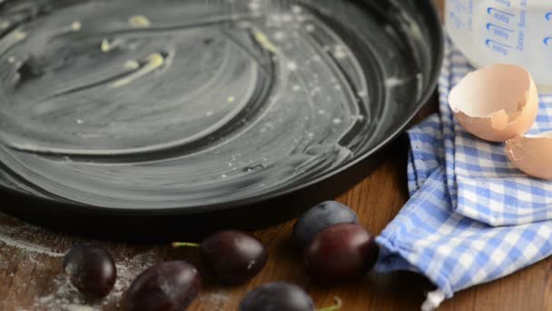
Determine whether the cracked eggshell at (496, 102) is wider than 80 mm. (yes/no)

No

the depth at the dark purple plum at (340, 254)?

Looking through the camera, the dark purple plum at (340, 254) is about 557 mm away.

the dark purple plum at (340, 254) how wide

The physical width of the dark purple plum at (340, 254) comes out to 27 mm.

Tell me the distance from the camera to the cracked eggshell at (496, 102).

The z-distance from the camera to the cracked eggshell at (496, 102) is 653 mm.

